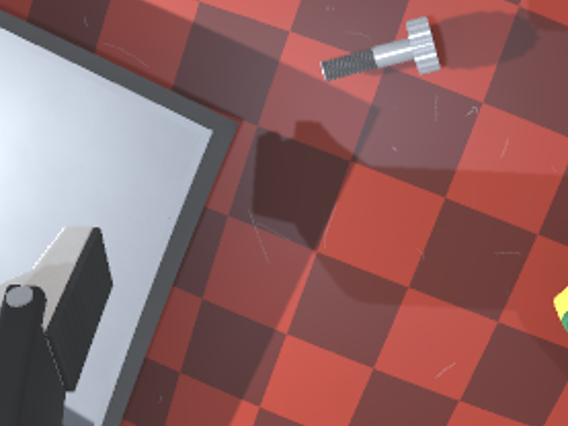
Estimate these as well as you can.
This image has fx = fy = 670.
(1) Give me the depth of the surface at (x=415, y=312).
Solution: 25.3 centimeters
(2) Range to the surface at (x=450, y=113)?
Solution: 23.4 centimeters
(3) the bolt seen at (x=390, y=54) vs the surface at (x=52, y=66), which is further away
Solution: the surface at (x=52, y=66)
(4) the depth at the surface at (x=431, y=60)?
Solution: 21.6 centimeters
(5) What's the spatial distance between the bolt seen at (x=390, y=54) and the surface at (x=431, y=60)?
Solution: 1.5 centimeters
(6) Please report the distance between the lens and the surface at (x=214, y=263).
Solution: 26.8 centimeters
